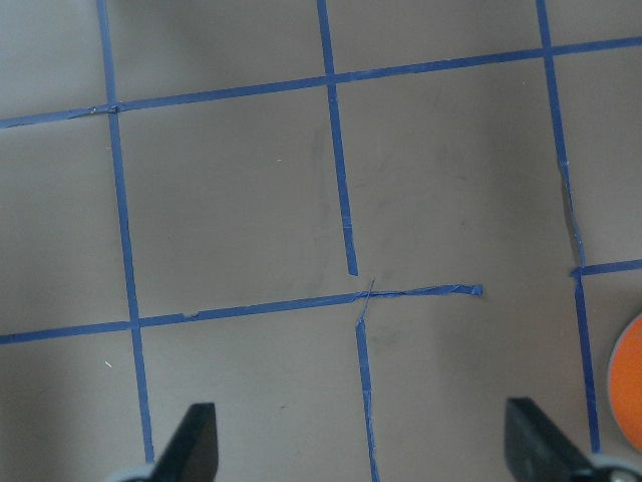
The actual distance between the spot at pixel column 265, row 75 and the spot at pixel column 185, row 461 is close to 0.459 meters.
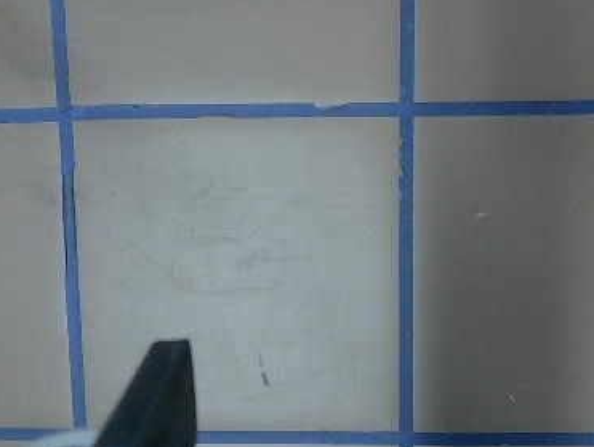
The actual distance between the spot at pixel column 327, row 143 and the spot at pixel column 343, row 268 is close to 0.089 meters.
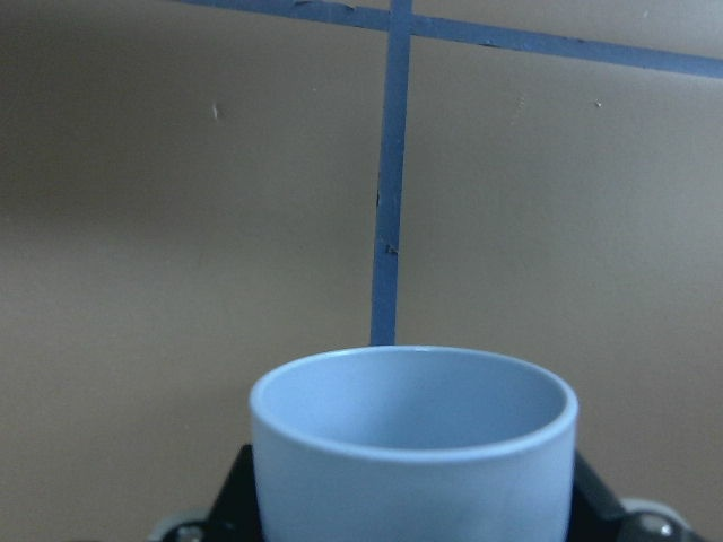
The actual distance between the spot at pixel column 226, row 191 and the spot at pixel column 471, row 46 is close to 0.126 meters.
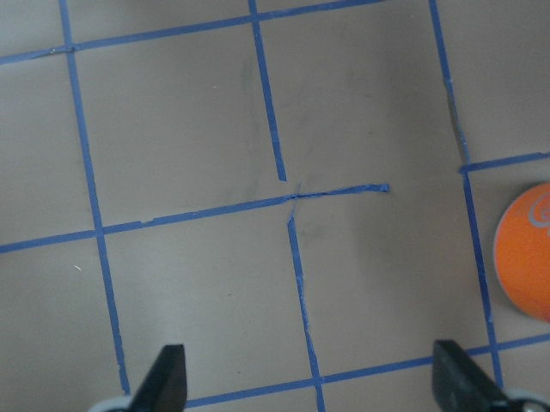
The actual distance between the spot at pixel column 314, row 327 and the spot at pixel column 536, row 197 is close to 0.312 meters.
